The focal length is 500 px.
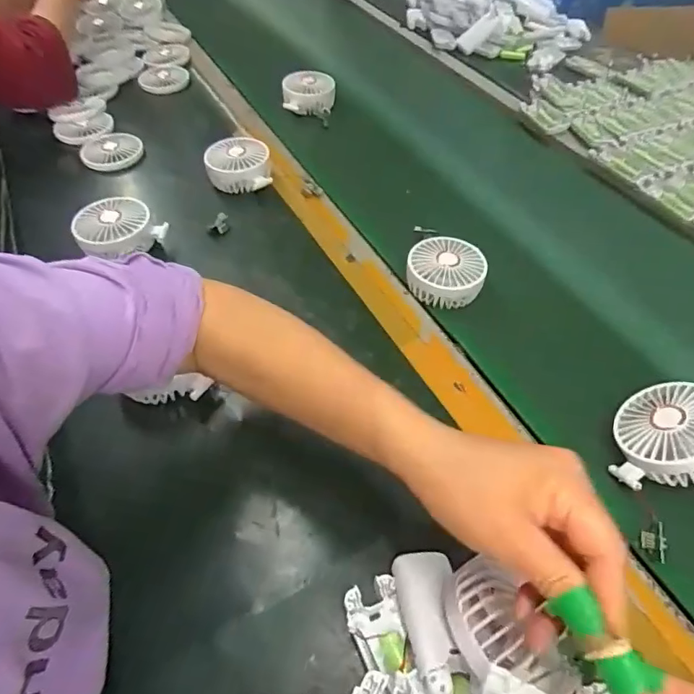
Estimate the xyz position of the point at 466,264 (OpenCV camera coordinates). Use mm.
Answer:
(132, -92, 548)

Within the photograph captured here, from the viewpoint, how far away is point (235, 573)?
0.388 metres

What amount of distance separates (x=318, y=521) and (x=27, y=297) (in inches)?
10.66

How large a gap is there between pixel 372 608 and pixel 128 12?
1.107m

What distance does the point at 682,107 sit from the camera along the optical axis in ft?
2.740

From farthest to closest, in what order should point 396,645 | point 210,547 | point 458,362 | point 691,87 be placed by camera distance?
point 691,87, point 458,362, point 210,547, point 396,645

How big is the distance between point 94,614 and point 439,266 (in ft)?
1.422

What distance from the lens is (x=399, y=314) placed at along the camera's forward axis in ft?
1.793

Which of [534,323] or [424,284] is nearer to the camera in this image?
[424,284]

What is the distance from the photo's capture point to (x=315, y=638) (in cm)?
35.8

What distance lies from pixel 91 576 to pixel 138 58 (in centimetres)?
87.2

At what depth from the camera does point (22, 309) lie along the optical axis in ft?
0.849

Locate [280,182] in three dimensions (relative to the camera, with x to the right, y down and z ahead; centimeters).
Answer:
(-9.1, -22.5, 67.3)

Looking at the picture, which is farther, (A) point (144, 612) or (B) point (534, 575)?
(A) point (144, 612)

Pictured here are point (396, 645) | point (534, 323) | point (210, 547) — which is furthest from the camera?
point (534, 323)

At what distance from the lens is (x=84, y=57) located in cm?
84.6

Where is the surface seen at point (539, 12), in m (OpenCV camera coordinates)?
(0.395, -0.685, 0.994)

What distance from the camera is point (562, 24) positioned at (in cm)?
100.0

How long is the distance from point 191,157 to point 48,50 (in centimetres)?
23.0

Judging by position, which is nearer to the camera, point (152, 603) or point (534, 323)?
point (152, 603)

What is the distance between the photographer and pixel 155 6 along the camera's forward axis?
3.126 feet

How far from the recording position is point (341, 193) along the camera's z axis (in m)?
0.809

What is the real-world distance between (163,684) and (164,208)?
1.726ft
